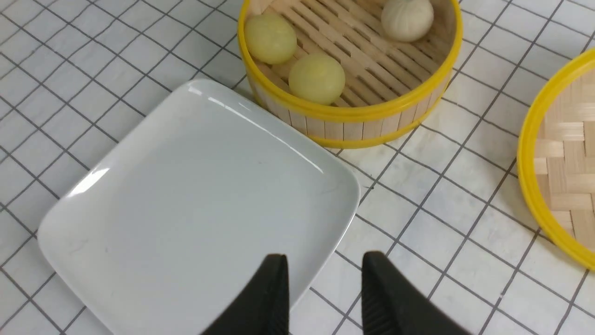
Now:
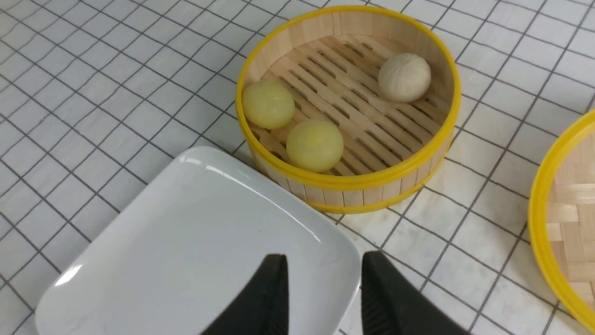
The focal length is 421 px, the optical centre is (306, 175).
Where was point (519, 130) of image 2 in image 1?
[514, 74]
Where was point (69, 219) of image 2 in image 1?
[67, 149]
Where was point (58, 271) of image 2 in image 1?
[57, 198]
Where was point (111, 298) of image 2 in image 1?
[113, 223]
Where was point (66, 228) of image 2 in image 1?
[63, 157]
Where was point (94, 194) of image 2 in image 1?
[91, 125]
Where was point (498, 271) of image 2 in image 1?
[486, 201]
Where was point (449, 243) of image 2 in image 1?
[441, 175]
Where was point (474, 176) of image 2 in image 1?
[468, 115]
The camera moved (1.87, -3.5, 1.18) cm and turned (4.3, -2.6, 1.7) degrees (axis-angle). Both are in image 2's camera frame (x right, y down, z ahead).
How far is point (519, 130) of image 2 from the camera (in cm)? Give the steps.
Same point in image 1: (514, 74)
Lens distortion: small
With the camera's turn undone = (514, 74) rotated by (-4.3, 2.6, -1.7) degrees = (532, 99)
Parallax in y = 99 - 130 = -31 px
Pixels from centre = 99 - 175 = -76 px
Depth = (focal length * move down - pixels from centre * move ahead) / parallax = (421 * (-3.5) - (-76) * 1.18) / (-31) = (-1473.5 - (-89.68)) / (-31) = -1383.82 / (-31) = 44.6 cm
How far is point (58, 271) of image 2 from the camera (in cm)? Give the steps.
Same point in image 1: (57, 198)
Lens distortion: small
With the camera's turn undone = (57, 198) rotated by (-4.3, 2.6, -1.7) degrees = (82, 236)
Parallax in y = 236 - 271 = -35 px
Pixels from centre = 236 - 175 = 61 px
Depth = (focal length * move down - pixels from centre * move ahead) / parallax = (421 * (-3.5) - 61 * 1.18) / (-35) = (-1473.5 - 71.98) / (-35) = -1545.48 / (-35) = 44.2 cm
